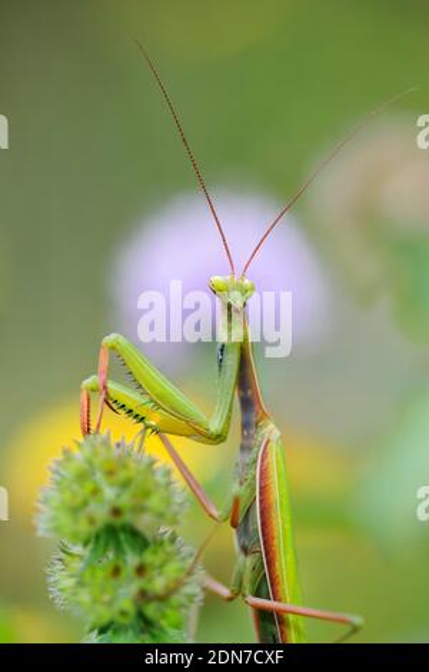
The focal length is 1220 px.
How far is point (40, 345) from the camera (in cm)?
22.8
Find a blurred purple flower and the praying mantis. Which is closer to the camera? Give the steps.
Blurred purple flower: pixel (205, 258), depth ≈ 22.6 cm
Praying mantis: pixel (256, 443), depth ≈ 15.7 cm
Comparison: 15.7 < 22.6
Closer to the camera: praying mantis
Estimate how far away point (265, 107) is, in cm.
24.0
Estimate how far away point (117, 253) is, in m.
0.23
